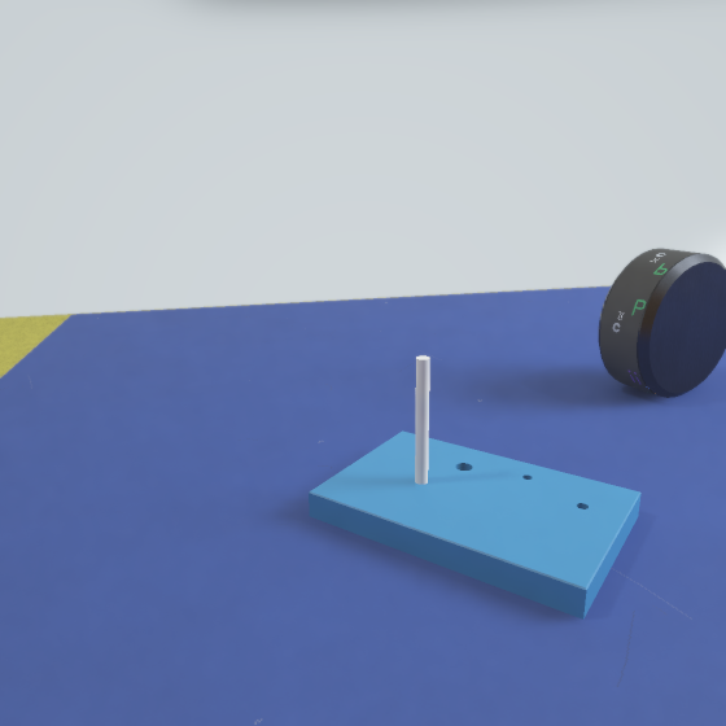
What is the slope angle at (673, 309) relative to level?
90°
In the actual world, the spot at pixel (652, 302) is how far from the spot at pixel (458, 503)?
178 millimeters
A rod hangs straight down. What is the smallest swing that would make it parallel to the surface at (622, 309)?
19°
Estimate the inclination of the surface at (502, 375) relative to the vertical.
90°
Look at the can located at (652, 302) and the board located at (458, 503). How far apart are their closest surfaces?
118 millimeters
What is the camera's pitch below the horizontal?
18°
